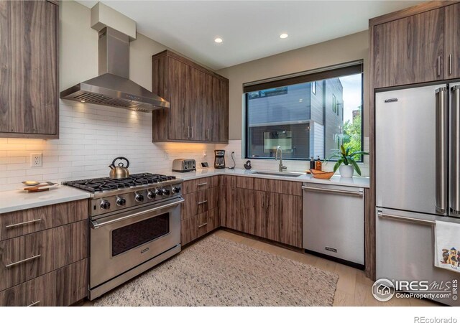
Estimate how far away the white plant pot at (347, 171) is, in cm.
261.1
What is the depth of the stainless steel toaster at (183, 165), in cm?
318.2
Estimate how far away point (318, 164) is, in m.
2.934
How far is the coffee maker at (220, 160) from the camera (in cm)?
382.4
